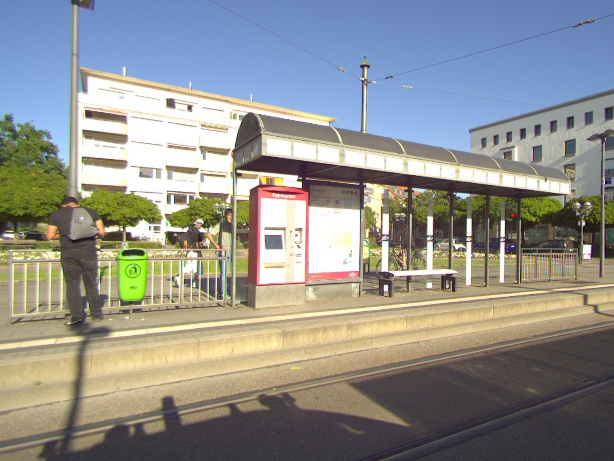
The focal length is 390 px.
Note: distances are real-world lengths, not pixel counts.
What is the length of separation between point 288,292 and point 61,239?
10.8 ft

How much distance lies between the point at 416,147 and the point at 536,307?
3747 mm

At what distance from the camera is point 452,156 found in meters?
7.24

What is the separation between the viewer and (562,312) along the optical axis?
23.9ft

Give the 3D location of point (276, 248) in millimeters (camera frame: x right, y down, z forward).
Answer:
(-500, 285, 6429)

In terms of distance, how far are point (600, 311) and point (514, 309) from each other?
2305 millimetres

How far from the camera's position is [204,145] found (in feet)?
164

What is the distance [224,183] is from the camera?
164ft

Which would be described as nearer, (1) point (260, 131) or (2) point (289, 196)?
(1) point (260, 131)

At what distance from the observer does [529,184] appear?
8.25 m

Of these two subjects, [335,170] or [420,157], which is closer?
[420,157]

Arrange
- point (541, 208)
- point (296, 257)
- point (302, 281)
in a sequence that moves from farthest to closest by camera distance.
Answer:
point (541, 208), point (302, 281), point (296, 257)

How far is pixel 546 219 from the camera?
1581 inches

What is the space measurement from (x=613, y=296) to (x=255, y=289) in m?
8.26

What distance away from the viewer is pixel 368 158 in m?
6.28

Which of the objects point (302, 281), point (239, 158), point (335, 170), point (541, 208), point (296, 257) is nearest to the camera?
point (239, 158)

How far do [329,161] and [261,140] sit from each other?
3.61 feet

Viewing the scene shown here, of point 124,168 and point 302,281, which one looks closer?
point 302,281

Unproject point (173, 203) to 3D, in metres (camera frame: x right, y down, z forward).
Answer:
(-15.75, -3.06, 47.25)

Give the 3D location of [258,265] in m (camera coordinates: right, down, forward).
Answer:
(-0.77, 0.53, 6.25)

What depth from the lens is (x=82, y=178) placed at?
42.9 m

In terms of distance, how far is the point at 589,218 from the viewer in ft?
110

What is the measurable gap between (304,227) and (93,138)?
150 feet
